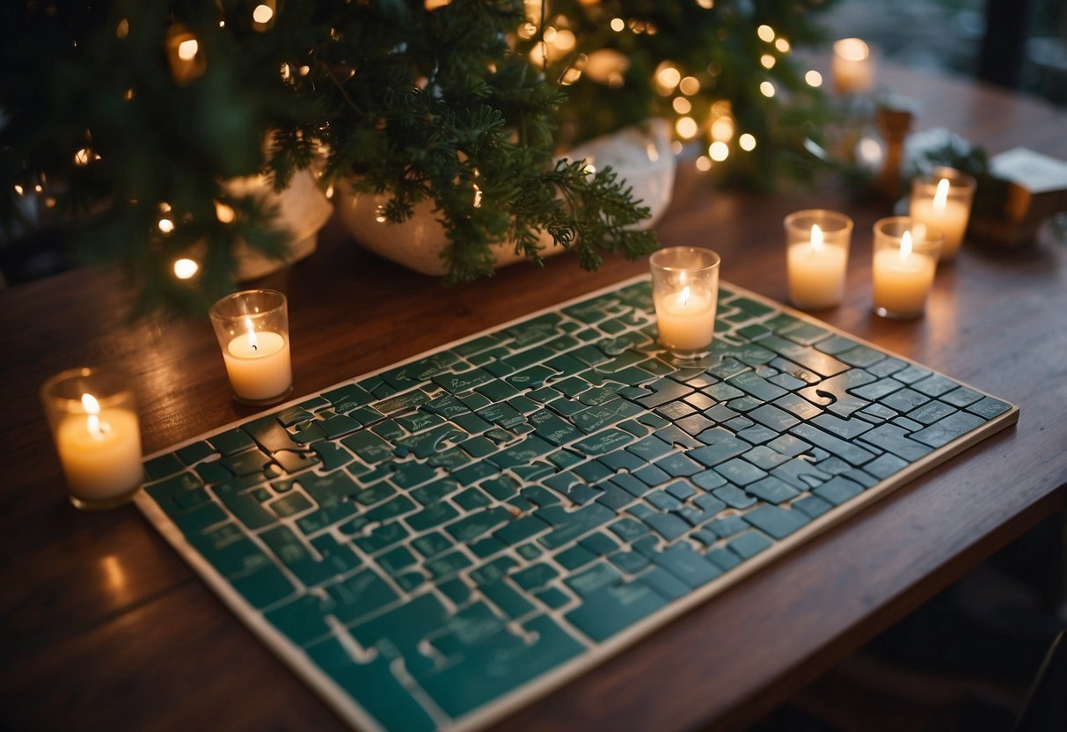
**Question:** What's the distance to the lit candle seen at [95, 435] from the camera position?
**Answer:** 72.0 cm

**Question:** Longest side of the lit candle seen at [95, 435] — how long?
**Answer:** 6.8 cm

